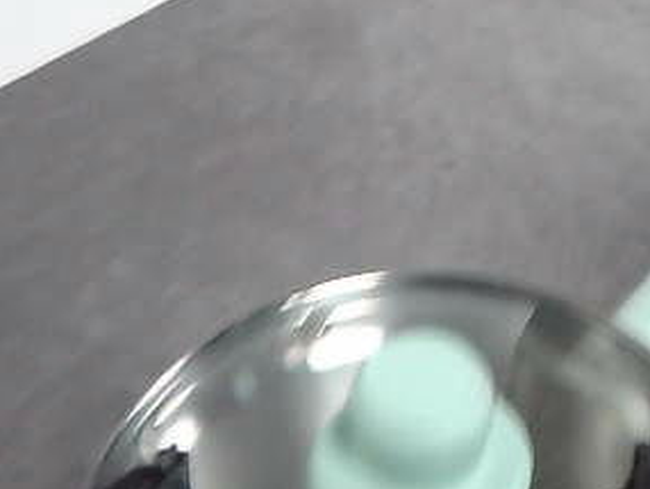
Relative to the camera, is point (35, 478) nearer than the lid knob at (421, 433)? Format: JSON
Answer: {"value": false}
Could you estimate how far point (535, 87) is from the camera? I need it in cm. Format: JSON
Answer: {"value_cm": 64.6}
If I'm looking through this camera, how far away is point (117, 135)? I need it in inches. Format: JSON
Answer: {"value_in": 24.8}
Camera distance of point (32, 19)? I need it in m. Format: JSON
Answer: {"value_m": 0.681}
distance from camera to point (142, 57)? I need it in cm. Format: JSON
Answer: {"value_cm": 69.8}
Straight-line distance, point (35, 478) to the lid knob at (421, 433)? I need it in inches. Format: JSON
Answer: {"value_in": 10.3}
